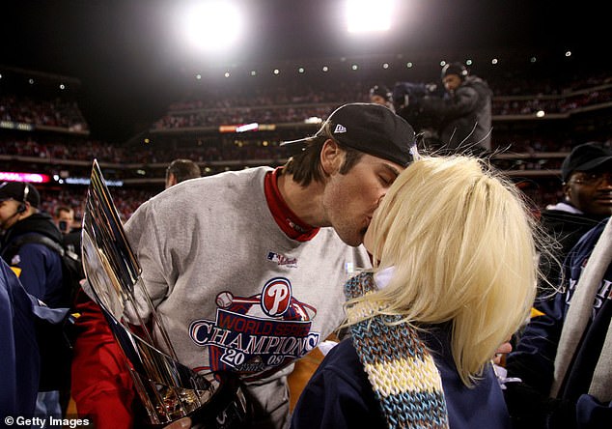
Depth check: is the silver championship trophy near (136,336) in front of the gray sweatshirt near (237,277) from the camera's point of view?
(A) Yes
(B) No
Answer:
A
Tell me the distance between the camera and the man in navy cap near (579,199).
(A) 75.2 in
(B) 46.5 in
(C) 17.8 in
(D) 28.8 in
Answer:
A
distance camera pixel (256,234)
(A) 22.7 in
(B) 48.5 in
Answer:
B
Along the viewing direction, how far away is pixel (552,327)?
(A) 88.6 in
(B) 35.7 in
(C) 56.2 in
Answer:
C
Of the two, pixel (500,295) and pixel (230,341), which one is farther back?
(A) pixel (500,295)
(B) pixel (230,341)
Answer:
B
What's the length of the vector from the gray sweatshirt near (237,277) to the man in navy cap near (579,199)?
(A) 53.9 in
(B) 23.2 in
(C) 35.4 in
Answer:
A
